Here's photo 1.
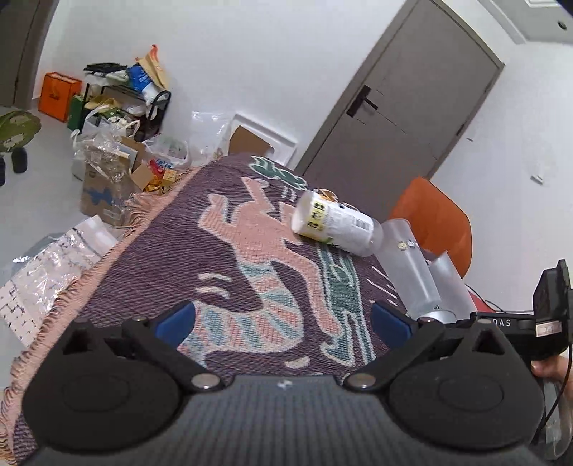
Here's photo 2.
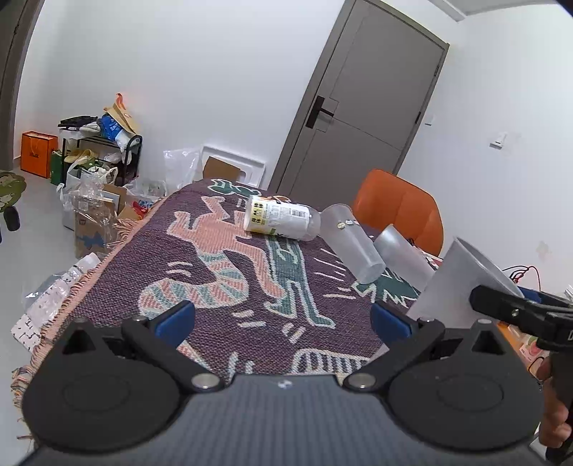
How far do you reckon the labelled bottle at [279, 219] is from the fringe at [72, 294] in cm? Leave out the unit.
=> 32.6
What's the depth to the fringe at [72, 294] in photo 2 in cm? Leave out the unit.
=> 21.3
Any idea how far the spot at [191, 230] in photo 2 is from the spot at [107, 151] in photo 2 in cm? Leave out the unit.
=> 162.8
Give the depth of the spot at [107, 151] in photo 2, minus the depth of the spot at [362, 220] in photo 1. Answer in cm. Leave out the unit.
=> 110.6
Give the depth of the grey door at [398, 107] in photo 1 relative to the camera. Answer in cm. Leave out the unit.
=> 147.0
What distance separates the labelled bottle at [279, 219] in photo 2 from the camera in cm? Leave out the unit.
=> 43.6
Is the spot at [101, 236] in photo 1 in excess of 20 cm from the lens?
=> yes
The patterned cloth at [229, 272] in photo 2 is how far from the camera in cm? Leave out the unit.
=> 33.9
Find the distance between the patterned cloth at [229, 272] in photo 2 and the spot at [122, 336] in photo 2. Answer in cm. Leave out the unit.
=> 26.0
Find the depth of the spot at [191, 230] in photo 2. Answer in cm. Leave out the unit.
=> 38.7
